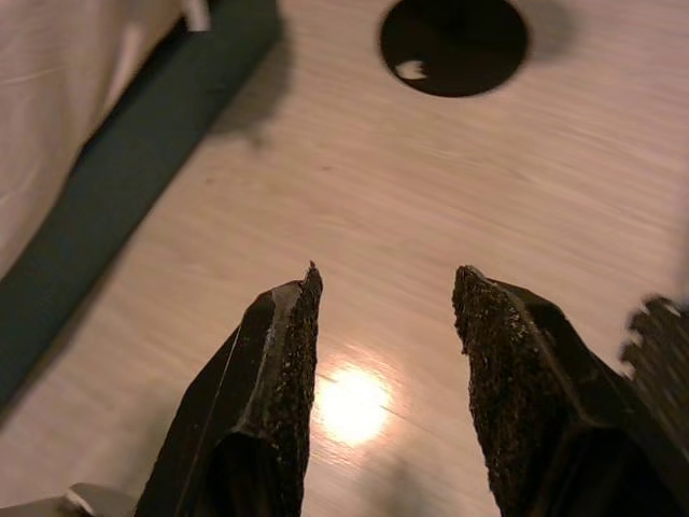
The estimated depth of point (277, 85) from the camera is 93.9 centimeters.
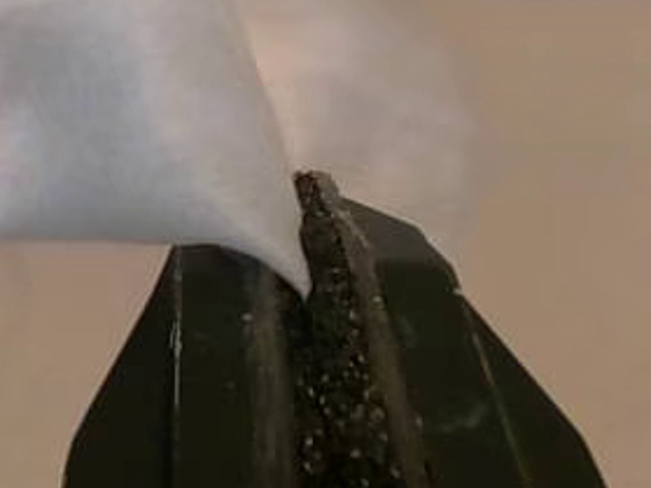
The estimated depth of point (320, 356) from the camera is 7.2 centimeters.
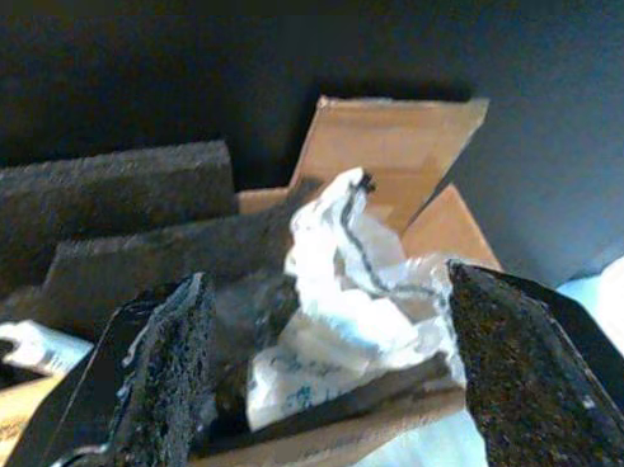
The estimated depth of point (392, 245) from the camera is 41.1 centimeters.
